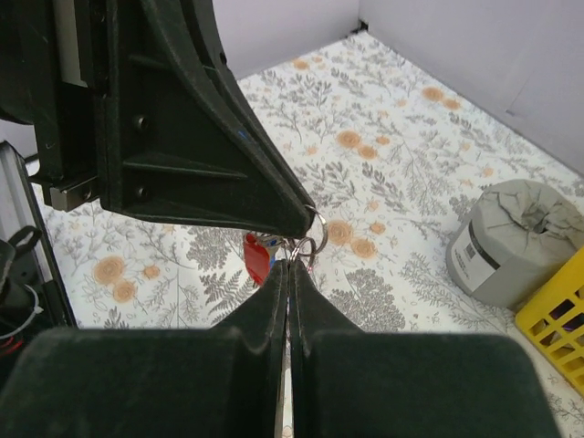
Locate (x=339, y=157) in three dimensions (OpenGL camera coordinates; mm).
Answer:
(75, 104, -568)

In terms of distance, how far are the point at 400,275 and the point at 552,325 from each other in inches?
6.40

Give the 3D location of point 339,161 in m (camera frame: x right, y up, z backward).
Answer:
(0.075, 0.097, -0.563)

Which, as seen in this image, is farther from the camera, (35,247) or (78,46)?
(35,247)

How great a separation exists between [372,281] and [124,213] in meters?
0.354

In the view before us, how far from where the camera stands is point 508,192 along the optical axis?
375mm

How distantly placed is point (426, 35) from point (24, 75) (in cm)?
73.3

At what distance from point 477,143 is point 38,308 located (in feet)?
2.179

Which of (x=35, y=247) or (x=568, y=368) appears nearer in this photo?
(x=568, y=368)

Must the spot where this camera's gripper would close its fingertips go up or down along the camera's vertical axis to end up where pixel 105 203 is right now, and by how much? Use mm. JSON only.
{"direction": "up", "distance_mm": 27}

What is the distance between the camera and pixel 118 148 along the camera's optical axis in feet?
0.439

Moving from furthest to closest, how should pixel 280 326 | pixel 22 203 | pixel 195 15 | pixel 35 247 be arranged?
pixel 22 203
pixel 35 247
pixel 195 15
pixel 280 326

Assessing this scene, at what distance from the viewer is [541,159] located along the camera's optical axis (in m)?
0.563

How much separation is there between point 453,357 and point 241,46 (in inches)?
30.38

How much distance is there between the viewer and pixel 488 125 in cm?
60.7

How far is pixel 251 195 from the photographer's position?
15.3cm

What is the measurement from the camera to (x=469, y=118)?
61.8 centimetres

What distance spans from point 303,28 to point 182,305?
626 millimetres

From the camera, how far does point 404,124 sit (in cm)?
60.9

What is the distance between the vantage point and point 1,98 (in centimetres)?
13.8

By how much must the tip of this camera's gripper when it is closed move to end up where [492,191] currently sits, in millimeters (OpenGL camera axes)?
(216, 53, -233)

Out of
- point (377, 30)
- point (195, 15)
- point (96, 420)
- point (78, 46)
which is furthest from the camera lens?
point (377, 30)

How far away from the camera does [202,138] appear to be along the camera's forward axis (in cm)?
14.3

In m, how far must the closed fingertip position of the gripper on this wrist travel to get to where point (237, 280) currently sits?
0.314

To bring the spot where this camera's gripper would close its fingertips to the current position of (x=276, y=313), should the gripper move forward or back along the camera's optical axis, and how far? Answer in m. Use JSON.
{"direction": "back", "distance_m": 0.059}

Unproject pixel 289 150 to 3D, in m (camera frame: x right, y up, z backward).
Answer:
(-0.004, 0.117, -0.577)

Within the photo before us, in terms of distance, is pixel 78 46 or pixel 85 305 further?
pixel 85 305
